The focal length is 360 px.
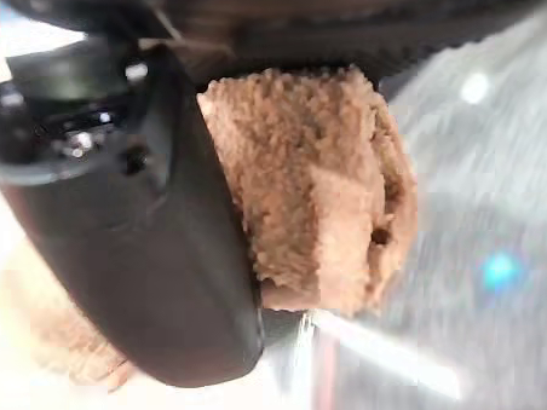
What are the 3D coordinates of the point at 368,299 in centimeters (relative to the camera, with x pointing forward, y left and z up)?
(8.3, -2.1, -2.1)

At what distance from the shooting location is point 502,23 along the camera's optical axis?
55mm

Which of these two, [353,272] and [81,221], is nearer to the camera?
[81,221]

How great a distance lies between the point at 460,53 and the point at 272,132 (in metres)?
0.15

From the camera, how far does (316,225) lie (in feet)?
0.24

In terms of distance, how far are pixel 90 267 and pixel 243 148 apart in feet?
0.12

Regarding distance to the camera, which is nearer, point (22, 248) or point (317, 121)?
point (317, 121)

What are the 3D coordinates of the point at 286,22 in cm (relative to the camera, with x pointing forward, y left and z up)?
(5.7, -0.2, 2.9)

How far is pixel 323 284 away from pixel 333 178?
0.074ft

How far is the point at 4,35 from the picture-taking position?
51 mm

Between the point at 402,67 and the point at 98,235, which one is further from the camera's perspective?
the point at 402,67

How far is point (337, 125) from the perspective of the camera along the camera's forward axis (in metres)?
0.07

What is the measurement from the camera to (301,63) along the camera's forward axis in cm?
7.1

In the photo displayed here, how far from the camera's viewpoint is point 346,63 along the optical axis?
7.5cm

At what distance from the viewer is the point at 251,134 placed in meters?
0.07

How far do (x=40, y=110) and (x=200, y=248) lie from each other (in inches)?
1.37

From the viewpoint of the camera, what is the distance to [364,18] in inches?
2.39
